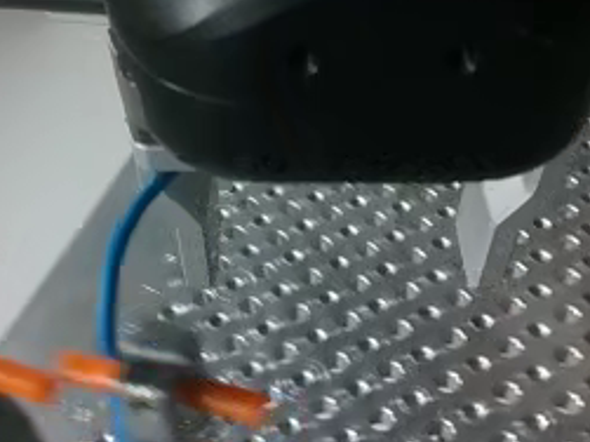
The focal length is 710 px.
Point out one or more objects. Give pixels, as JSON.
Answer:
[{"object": "cable", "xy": [114, 280]}]

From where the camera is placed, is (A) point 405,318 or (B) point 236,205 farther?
(B) point 236,205

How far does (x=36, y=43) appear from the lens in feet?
6.405

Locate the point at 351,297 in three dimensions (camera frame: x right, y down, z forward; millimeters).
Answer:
(23, 31, 286)

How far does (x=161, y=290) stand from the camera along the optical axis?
29.6cm

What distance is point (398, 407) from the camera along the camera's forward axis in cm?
24.7

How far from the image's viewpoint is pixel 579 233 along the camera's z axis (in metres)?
0.304

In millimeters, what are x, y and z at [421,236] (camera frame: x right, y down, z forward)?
(55, 7, 309)

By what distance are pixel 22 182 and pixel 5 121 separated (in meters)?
0.248

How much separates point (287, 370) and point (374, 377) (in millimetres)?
32

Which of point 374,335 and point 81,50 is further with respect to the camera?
point 81,50

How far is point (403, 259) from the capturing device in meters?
0.299

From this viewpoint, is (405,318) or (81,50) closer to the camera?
(405,318)

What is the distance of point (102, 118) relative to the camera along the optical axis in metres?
1.677

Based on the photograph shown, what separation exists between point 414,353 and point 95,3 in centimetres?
44.7

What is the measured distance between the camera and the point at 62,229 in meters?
1.426

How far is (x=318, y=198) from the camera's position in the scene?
0.334 meters
